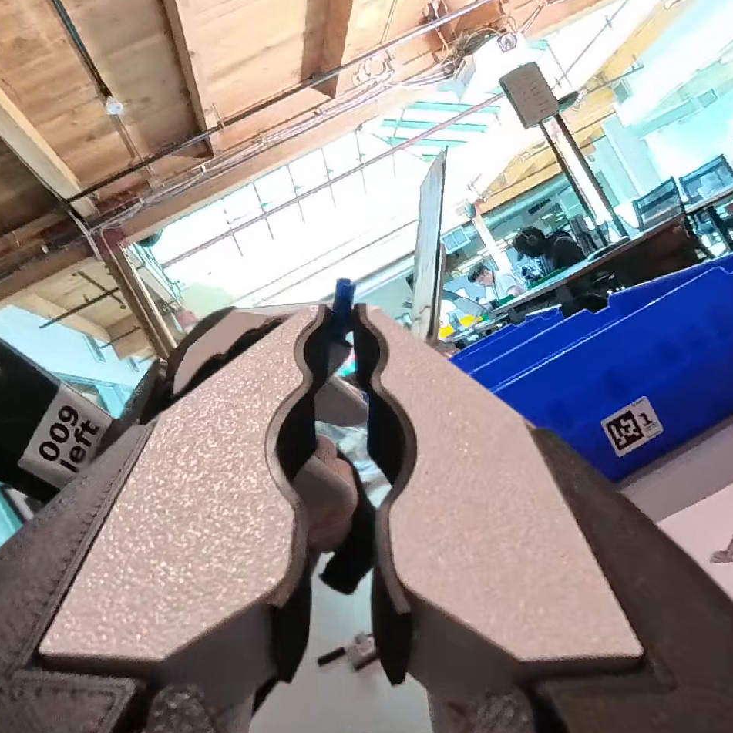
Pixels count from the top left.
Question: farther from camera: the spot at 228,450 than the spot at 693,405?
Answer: No.

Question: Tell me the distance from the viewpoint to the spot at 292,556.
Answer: 7.4cm.

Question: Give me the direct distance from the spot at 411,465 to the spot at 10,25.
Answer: 431.1cm.

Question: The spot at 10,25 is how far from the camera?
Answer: 338.4cm.

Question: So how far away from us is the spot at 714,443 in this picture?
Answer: 44.1cm.

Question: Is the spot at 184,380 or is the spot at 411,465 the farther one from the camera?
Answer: The spot at 184,380.

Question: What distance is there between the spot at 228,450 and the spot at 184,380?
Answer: 14.5cm.

